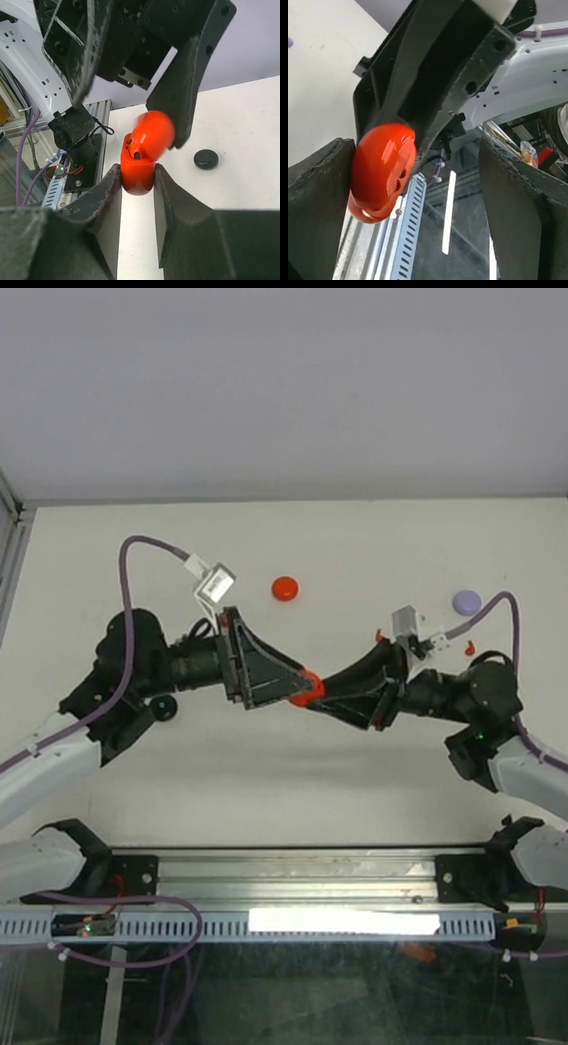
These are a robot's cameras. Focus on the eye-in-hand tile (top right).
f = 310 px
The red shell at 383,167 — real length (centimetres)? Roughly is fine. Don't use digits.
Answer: Five centimetres
